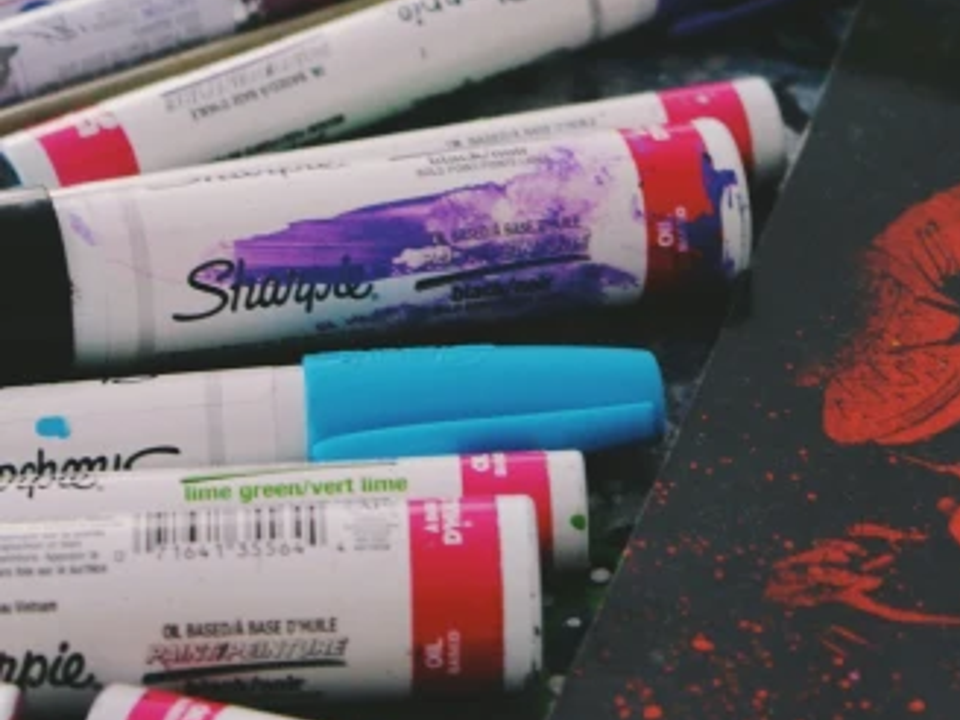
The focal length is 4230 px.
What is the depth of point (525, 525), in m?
0.503
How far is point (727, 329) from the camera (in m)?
0.544
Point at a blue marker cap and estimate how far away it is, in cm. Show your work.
Position in the image: (478, 399)
Edge pixels: (308, 405), (662, 393)
Size in the image = √((662 − 308)² + (405 − 393)²) = 354 px
Physical size ≈ 4.4 cm
Distance = focal length × physical size ÷ size in the image = 4230 × 4.4 ÷ 354 = 52.6 cm
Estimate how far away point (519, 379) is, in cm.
53.3
